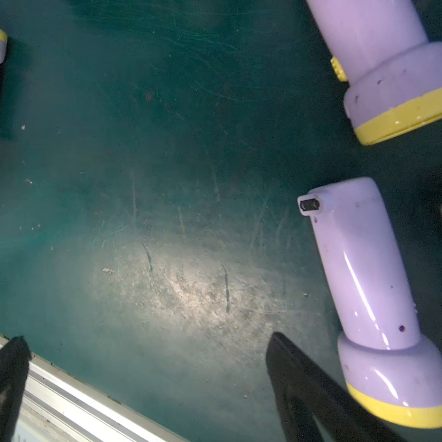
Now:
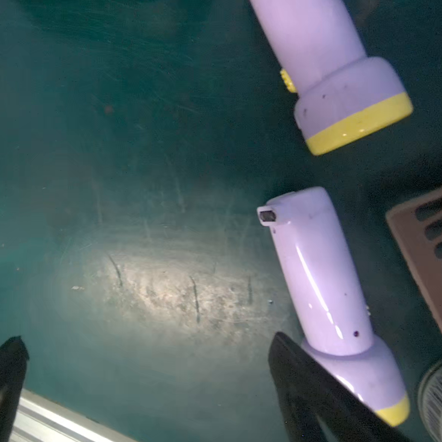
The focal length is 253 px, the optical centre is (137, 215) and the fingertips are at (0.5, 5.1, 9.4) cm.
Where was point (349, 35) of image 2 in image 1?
[410, 20]
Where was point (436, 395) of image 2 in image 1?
out of view
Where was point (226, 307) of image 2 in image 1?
[257, 298]
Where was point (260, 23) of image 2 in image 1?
[311, 10]
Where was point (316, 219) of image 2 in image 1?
[362, 208]
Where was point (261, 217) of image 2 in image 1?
[302, 207]
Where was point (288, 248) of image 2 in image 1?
[330, 238]
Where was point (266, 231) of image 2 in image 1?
[305, 222]
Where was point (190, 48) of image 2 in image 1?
[235, 37]
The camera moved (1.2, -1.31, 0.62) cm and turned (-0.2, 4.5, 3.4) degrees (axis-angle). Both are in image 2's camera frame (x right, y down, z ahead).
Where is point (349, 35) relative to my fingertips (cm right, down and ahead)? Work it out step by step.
Match in image 1: (410, 20)
Lens distortion: small
With the camera's turn undone = (410, 20) rotated by (0.2, -4.5, -3.4) degrees = (360, 19)
Parallax in y = 19 - 35 = -16 px
Pixels from centre = 19 - 215 = -196 px
Depth = (focal length * move down - pixels from centre * move ahead) / parallax = (253 * (-1.31) - (-196) * 0.62) / (-16) = (-331.43 - (-121.52)) / (-16) = -209.91 / (-16) = 13.1 cm
Right of the camera: about 11.0 cm
Down from the camera: about -8.7 cm
From the fingertips = (right, down, depth) - fingertips = (11.0, -8.7, 13.1) - (0.5, 5.1, 9.4) = (10.5, -13.8, 3.7) cm
Would closing now pinch that exact spot? no
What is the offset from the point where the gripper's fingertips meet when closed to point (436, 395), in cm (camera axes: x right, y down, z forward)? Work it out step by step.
Match in image 1: out of view, so can't triangulate
Estimated depth: about 14.8 cm
Right of the camera: about 17.5 cm
Down from the camera: about 9.9 cm
From the fingertips = (right, down, depth) - fingertips = (17.5, 9.9, 14.8) - (0.5, 5.1, 9.4) = (17.0, 4.8, 5.4) cm
Would closing now pinch that exact spot? no
